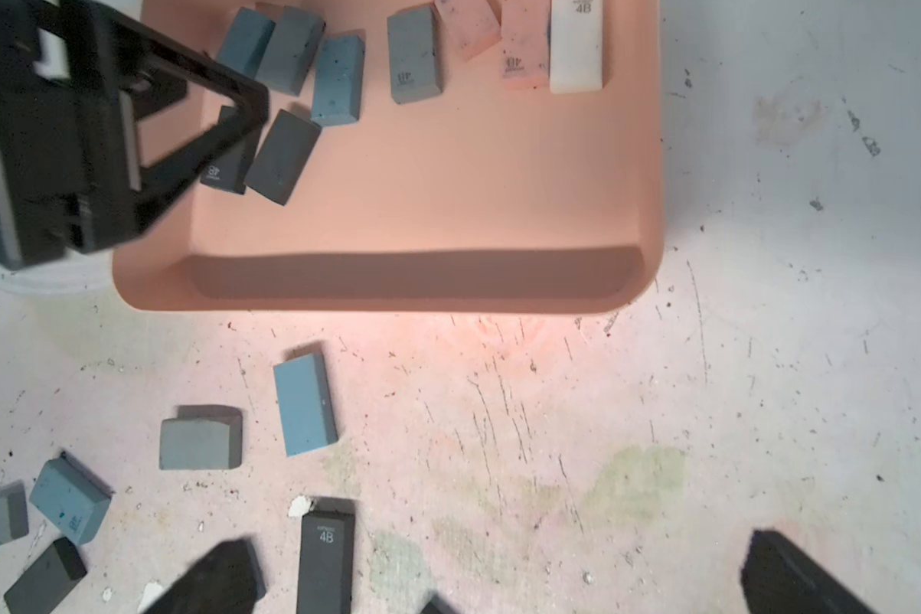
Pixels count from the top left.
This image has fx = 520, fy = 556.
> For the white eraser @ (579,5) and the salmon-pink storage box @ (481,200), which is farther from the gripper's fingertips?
The white eraser
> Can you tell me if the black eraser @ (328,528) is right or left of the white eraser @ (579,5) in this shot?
Left
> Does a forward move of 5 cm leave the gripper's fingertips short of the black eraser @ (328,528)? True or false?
True
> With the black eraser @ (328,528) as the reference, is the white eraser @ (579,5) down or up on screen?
Up
